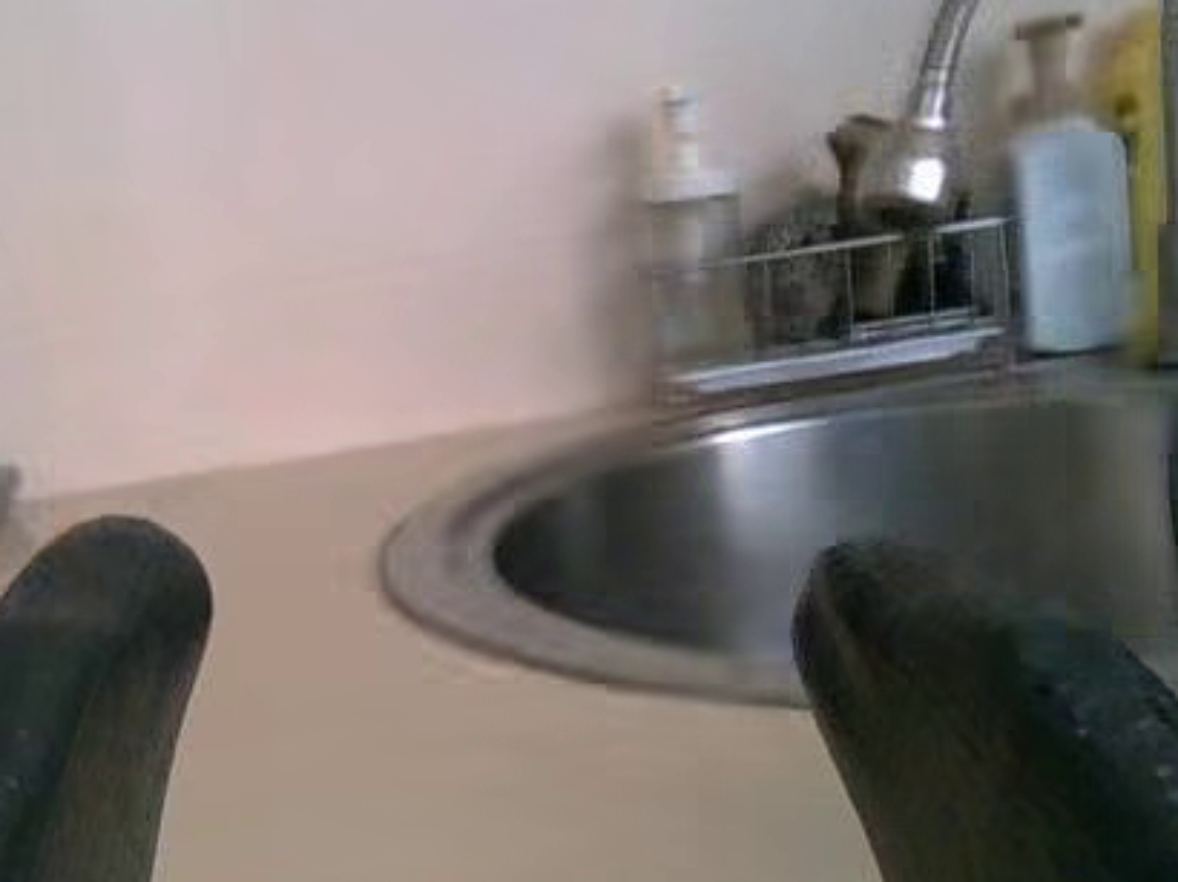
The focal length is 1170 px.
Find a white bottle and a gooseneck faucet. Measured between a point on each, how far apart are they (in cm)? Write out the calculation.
White bottle: pixel (1070, 179), depth ≈ 65.6 cm
Gooseneck faucet: pixel (903, 182), depth ≈ 48.8 cm
Difference in the image plane ≈ 16.8 cm
Depth difference = 65.6 - 48.8 = 16.8 cm
Straight-line distance = √(difference in the image plane² + depth difference²) = √(16.8² + 16.8²) = 23.8 cm
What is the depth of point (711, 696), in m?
0.324
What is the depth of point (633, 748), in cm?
30.4
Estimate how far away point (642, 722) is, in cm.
31.6
